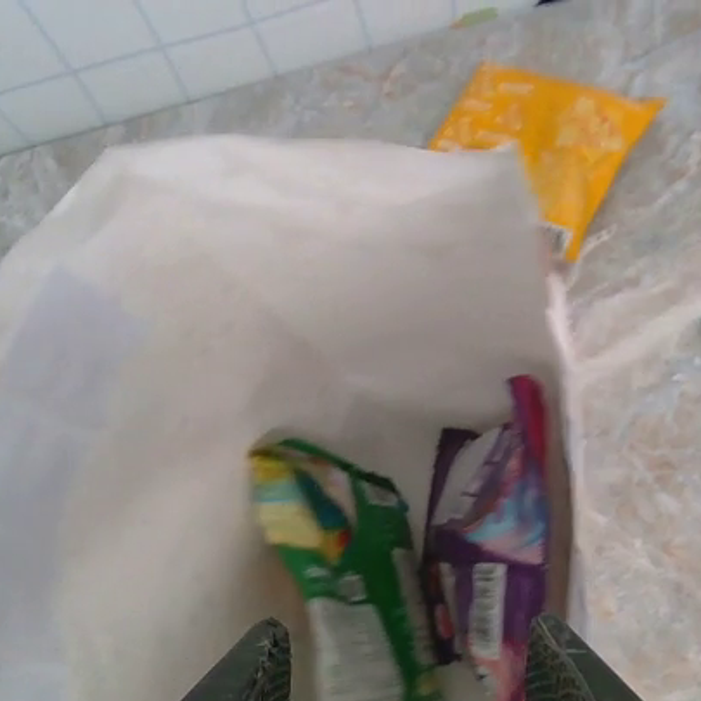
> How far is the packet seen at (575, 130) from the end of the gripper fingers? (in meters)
about 0.412 meters
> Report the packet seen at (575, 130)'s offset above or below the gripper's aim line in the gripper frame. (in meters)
0.038 meters up
